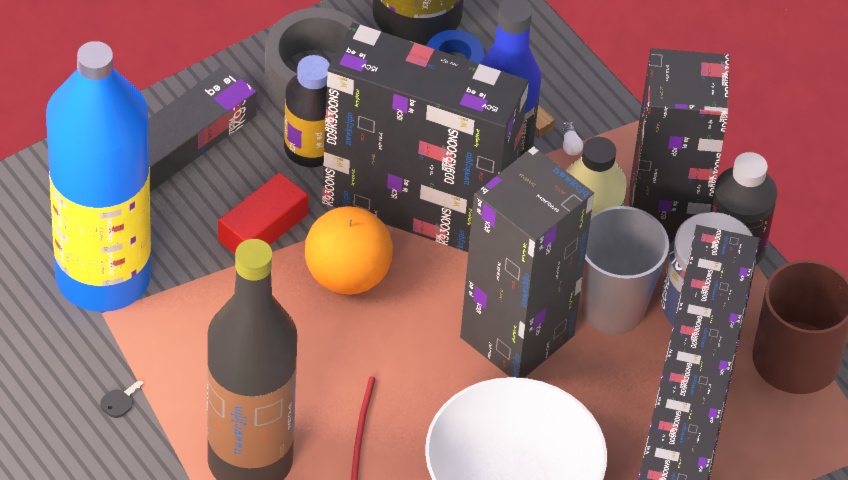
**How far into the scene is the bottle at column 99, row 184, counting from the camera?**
~312 cm.

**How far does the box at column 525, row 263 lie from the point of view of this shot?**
~311 cm.

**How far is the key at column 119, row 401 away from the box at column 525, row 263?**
~39 cm.

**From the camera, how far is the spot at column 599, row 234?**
~326 cm.

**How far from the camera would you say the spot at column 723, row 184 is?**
~328 cm.

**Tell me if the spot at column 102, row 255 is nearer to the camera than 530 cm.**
Yes.

